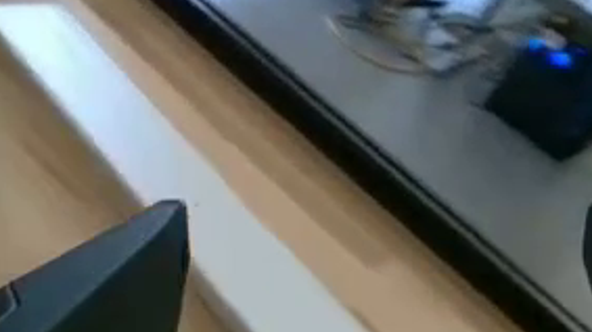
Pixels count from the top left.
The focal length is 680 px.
> Let me know whether the point at (180, 51) is farther from the camera than 100 cm. (Y/N)
N
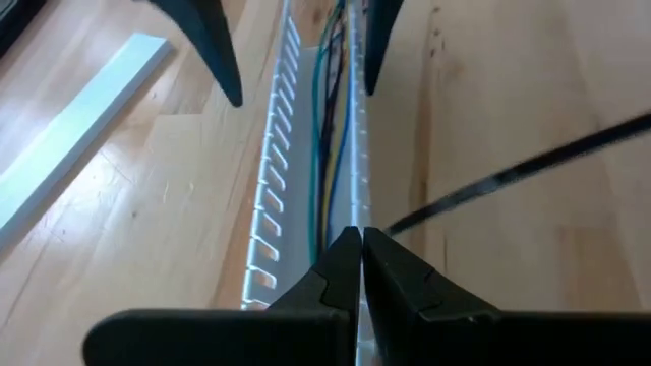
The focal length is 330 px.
> Let me know whether the point at (150, 264) is farther from the camera than 50 cm. (Y/N)
N
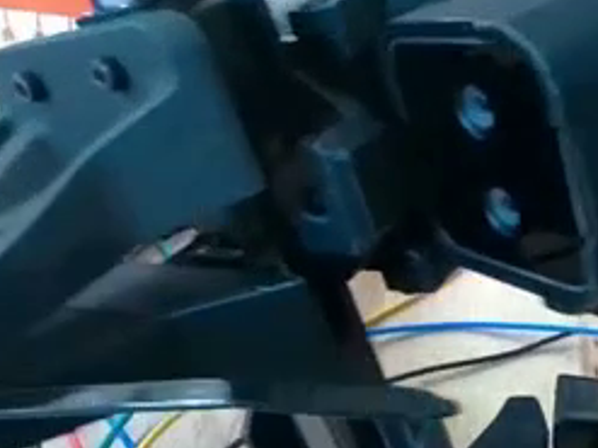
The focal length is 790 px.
> Let me know whether the point at (175, 383) is farther from the camera than 25 cm. (Y/N)
N
